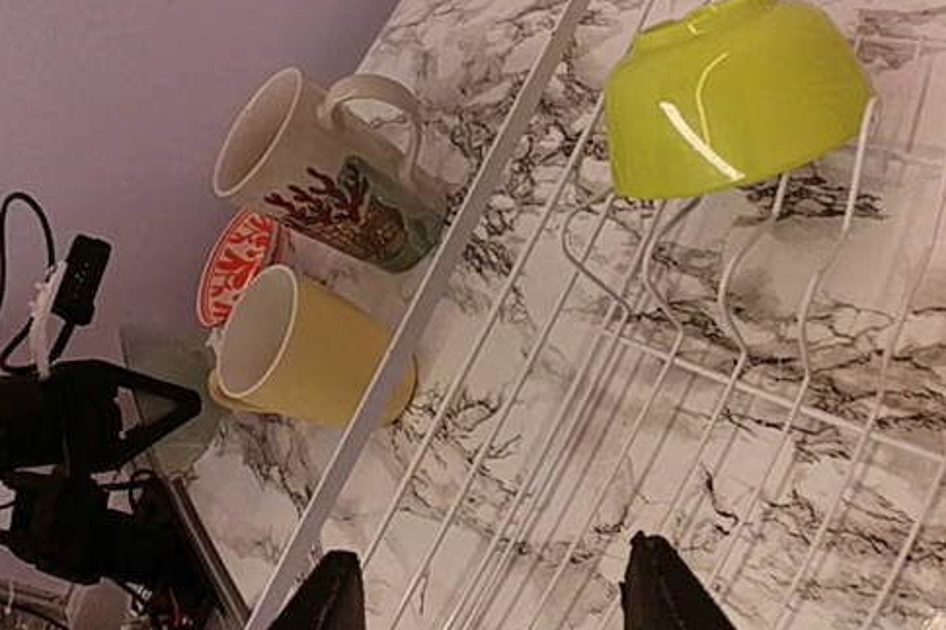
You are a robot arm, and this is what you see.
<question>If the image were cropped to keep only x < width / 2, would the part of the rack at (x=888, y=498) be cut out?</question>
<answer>yes</answer>
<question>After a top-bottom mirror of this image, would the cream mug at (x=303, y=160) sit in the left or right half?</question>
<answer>left</answer>
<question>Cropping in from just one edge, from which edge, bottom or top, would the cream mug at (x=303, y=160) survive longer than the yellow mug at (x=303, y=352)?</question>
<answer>bottom</answer>
